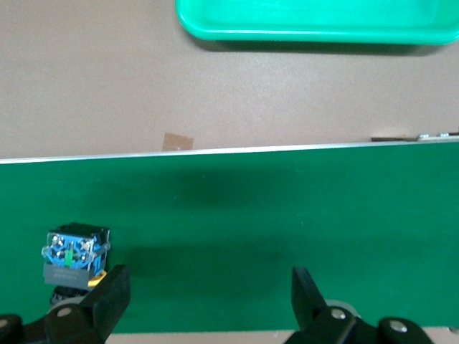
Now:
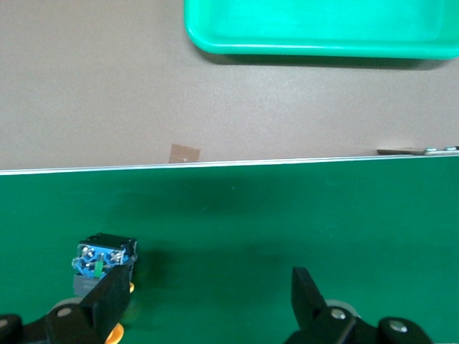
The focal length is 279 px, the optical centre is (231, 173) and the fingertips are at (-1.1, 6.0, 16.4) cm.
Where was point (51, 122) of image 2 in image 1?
[42, 111]
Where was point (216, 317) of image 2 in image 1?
[209, 310]
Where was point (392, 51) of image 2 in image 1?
[386, 37]
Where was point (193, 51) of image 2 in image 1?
[186, 38]
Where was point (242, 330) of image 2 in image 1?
[238, 323]
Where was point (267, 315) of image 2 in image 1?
[264, 309]
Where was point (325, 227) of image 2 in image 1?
[319, 217]
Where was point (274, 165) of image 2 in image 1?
[265, 152]
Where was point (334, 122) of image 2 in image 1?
[328, 109]
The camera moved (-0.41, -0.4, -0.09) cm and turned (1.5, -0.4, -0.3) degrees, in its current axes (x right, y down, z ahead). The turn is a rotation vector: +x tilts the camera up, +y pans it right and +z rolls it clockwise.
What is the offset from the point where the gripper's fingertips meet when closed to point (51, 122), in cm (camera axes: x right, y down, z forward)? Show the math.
Match in image 1: (42, 111)
Lens distortion: small
Corrected for the turn = (42, 111) rotated by (-1.5, 0.4, 0.3) degrees = (46, 118)
Shift in x = 46 - 51 = -5 px, too small to triangulate
Depth ≈ 28.0 cm
Right of the camera ≈ -18.3 cm
Down from the camera ≈ -5.2 cm
Offset = (right, down, depth) - fingertips = (-18.3, -5.2, 28.0) - (-1.1, 6.0, 16.4) = (-17.2, -11.2, 11.6) cm
Would closing now pinch that exact spot? no
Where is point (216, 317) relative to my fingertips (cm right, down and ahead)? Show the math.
Match in image 1: (209, 310)
Lens distortion: small
Corrected for the turn = (209, 310) rotated by (-1.5, 0.4, 0.3) degrees = (210, 319)
Shift in x = 210 - 216 = -6 px, too small to triangulate
Depth ≈ 21.9 cm
Right of the camera ≈ -1.2 cm
Down from the camera ≈ 11.5 cm
Offset = (right, down, depth) - fingertips = (-1.2, 11.5, 21.9) - (-1.1, 6.0, 16.4) = (-0.1, 5.5, 5.5) cm
Would closing now pinch that exact spot? no
